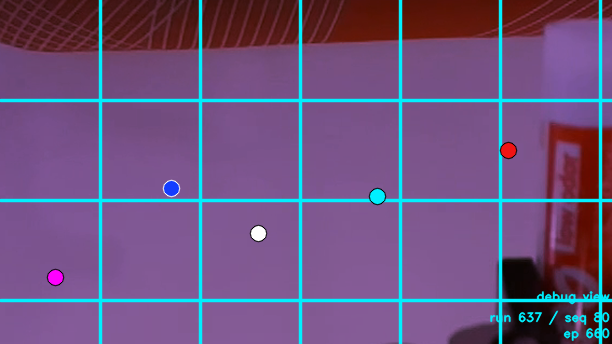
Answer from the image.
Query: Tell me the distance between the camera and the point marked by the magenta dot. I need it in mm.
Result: 1035
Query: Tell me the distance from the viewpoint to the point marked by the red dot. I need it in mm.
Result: 1017
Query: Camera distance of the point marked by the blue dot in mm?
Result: 1022
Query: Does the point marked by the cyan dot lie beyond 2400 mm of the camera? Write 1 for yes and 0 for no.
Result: 0
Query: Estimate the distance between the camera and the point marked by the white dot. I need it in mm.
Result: 1027
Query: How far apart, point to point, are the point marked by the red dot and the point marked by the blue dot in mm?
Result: 433
